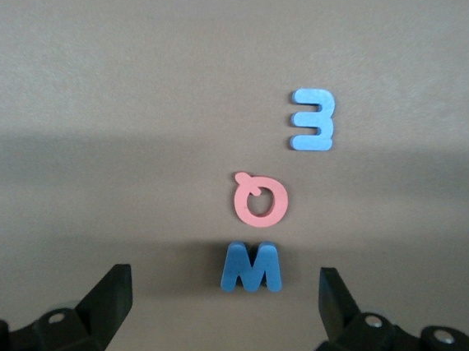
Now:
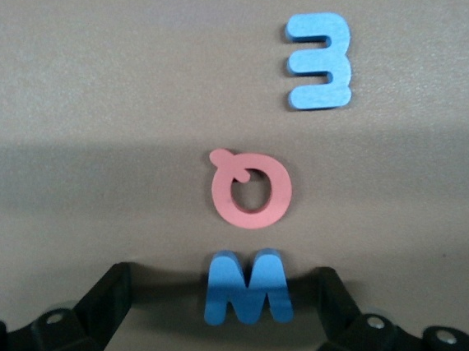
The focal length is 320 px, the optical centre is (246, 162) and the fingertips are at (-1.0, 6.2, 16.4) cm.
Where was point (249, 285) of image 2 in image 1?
[253, 265]
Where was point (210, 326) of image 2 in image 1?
[222, 292]
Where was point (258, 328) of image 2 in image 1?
[256, 293]
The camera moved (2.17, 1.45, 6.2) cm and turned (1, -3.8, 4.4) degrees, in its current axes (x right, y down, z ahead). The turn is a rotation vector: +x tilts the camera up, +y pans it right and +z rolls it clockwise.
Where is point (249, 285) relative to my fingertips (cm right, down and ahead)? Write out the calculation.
In image 1: (253, 265)
Lens distortion: small
With the camera's turn undone = (253, 265) rotated by (-1, 3.8, -4.4) degrees = (283, 270)
Parallax in x = 283 - 249 = 34 px
Pixels from centre = 283 - 246 = 37 px
Depth = (focal length * move right - pixels from centre * move ahead) / parallax = (320 * 2.17 - 37 * 6.2) / 34 = (694.4 - 229.4) / 34 = 465 / 34 = 13.7 cm
Right of the camera = (x - centre x) * depth / focal length = (249 - 246) * 13.7 / 320 = 0.1 cm
Down from the camera = (y - centre y) * depth / focal length = (285 - 162) * 13.7 / 320 = 5.3 cm
From the fingertips = (right, down, depth) - fingertips = (0.1, 5.3, 13.7) - (-1.0, 6.2, 16.4) = (1.1, -0.9, -2.7) cm
Between the fingers? maybe
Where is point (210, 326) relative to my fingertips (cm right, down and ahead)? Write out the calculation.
In image 1: (222, 292)
Lens distortion: small
With the camera's turn undone = (222, 292) rotated by (-1, 3.8, -4.4) degrees = (253, 299)
Parallax in x = 253 - 210 = 43 px
Pixels from centre = 253 - 246 = 7 px
Depth = (focal length * move right - pixels from centre * move ahead) / parallax = (320 * 2.17 - 7 * 6.2) / 43 = (694.4 - 43.4) / 43 = 651 / 43 = 15.1 cm
Right of the camera = (x - centre x) * depth / focal length = (210 - 246) * 15.1 / 320 = -1.7 cm
Down from the camera = (y - centre y) * depth / focal length = (326 - 162) * 15.1 / 320 = 7.7 cm
From the fingertips = (right, down, depth) - fingertips = (-1.7, 7.7, 15.1) - (-1.0, 6.2, 16.4) = (-0.7, 1.5, -1.3) cm
Between the fingers? maybe
